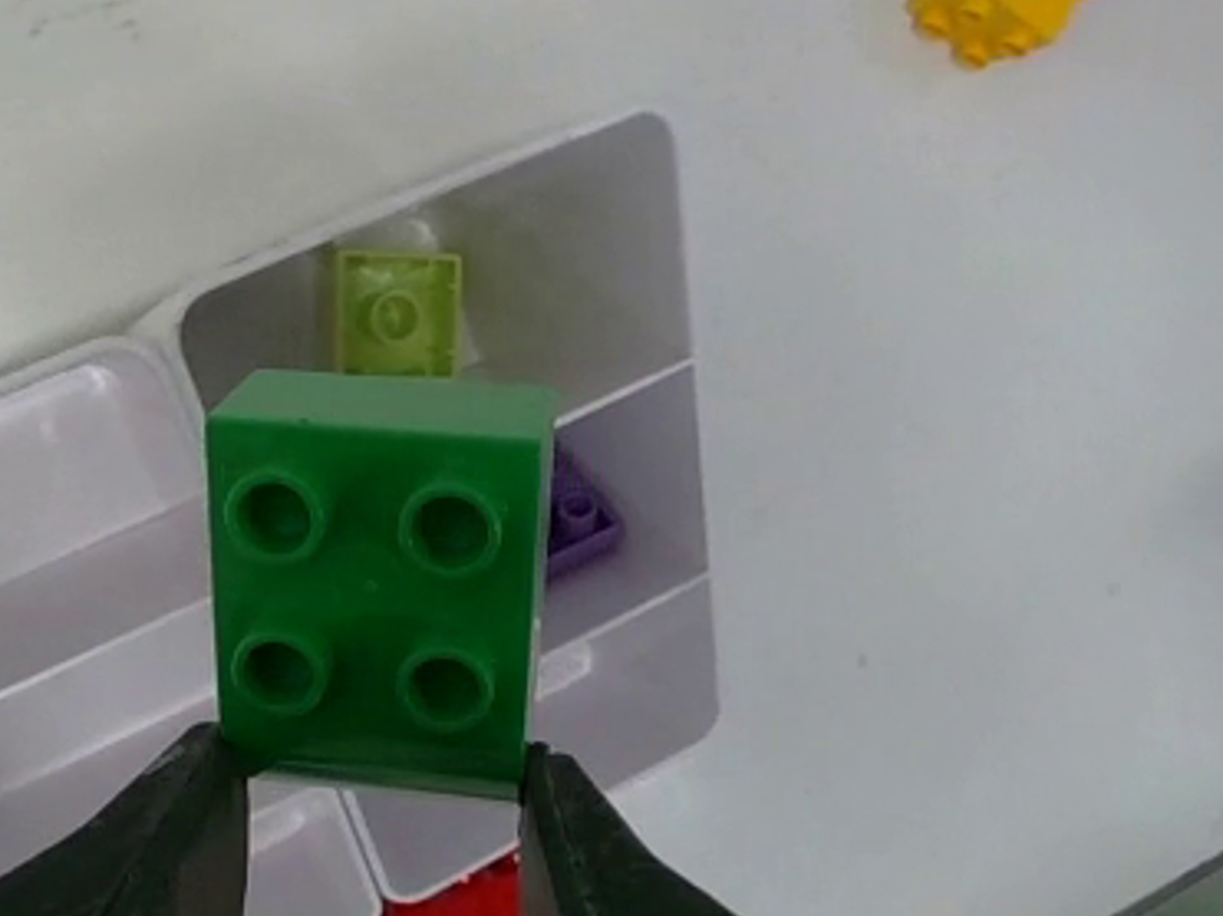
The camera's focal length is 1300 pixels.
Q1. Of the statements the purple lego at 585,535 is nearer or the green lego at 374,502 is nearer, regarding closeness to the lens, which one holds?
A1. The green lego is nearer

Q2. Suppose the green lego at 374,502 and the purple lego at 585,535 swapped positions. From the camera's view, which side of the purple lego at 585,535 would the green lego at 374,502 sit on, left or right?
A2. Right

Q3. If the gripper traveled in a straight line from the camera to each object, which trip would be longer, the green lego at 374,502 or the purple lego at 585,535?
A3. The purple lego

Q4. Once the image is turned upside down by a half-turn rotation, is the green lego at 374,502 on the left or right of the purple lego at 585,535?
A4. Right

